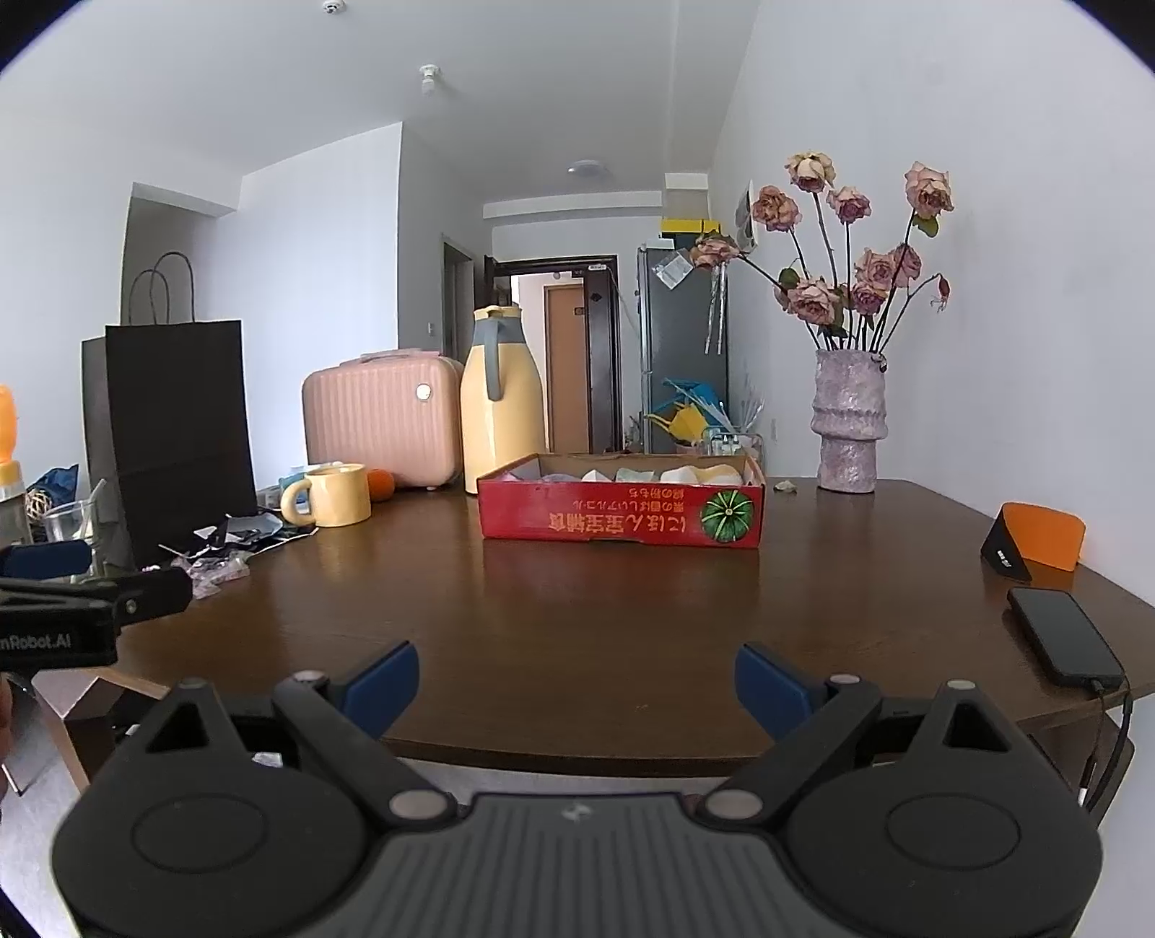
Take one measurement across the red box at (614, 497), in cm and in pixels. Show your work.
Actual span: about 32.2 cm
Edge pixels: (479, 493), (763, 502)
Span in pixels = sqrt((763 - 479)^2 + (502 - 493)^2) = 284 px
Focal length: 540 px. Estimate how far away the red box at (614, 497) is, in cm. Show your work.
Depth = focal length * actual span / span in pixels = 540 * 32.2 / 284 = 61.2 cm
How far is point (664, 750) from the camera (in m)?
0.260
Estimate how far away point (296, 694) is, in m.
0.084
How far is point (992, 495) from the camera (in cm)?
66.2
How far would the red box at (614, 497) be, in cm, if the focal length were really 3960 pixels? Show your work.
Depth = focal length * actual span / span in pixels = 3960 * 32.2 / 284 = 449.0 cm
